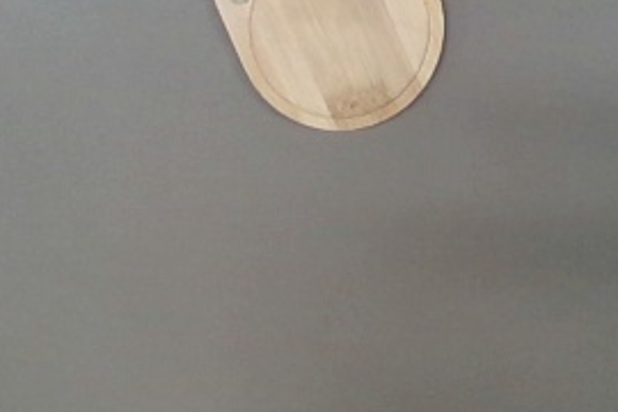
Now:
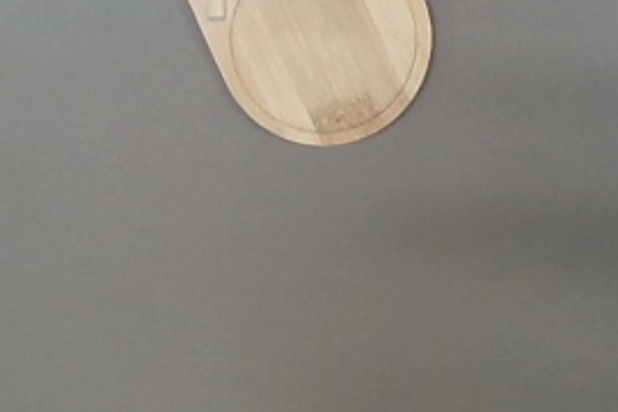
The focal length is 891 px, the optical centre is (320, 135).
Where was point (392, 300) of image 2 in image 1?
[403, 283]
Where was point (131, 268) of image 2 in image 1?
[150, 249]
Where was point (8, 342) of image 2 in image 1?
[30, 319]
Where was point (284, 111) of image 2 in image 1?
[301, 96]
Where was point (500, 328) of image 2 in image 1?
[507, 311]
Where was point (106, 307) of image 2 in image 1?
[125, 286]
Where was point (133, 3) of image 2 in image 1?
out of view
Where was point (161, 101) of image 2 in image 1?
[181, 86]
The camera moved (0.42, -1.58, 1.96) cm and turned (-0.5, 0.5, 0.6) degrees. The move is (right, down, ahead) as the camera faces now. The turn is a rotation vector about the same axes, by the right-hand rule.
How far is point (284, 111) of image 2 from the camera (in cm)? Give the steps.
In image 1: (301, 96)
Lens distortion: small
Corrected for the turn = (301, 96) rotated by (0.5, -0.5, -0.6) degrees = (293, 88)
Parallax in y = 88 - 111 = -23 px
Pixels from centre = 88 - 135 = -47 px
Depth = (focal length * move down - pixels from centre * move ahead) / parallax = (891 * (-1.58) - (-47) * 1.96) / (-23) = (-1407.78 - (-92.12)) / (-23) = -1315.66 / (-23) = 57.2 cm
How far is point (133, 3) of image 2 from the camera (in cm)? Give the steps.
In image 1: out of view, so can't triangulate
Estimated depth ≈ 57.6 cm
